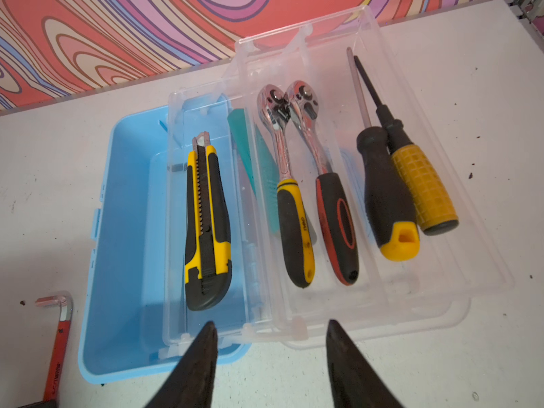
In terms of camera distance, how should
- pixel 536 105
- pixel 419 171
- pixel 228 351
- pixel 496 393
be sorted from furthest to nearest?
pixel 536 105, pixel 496 393, pixel 228 351, pixel 419 171

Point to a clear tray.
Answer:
(412,283)

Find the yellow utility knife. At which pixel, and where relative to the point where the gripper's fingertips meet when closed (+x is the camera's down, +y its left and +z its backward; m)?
(206, 225), offset (-0.032, 0.055, -0.105)

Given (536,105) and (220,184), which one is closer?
(220,184)

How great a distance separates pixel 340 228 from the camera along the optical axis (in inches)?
5.67

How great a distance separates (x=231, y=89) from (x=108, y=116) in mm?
290

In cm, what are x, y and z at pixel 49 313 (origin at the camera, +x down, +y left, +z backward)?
(13.4, 29.0, -29.1)

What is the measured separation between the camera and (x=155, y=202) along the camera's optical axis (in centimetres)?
31.8

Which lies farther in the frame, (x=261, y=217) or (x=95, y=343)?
(x=95, y=343)

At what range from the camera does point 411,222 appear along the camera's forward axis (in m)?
0.13

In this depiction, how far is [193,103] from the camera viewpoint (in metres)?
0.26

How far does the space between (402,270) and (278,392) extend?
0.17 meters

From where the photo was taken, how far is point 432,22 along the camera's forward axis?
35.7cm

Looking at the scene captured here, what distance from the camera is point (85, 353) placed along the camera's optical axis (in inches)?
7.60

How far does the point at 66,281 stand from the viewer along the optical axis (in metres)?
0.30

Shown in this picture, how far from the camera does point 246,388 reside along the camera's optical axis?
0.748 feet

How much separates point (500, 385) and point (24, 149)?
730 millimetres

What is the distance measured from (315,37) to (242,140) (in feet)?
0.38

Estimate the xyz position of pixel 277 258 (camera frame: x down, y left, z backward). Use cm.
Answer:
(3.3, -0.3, -15.0)
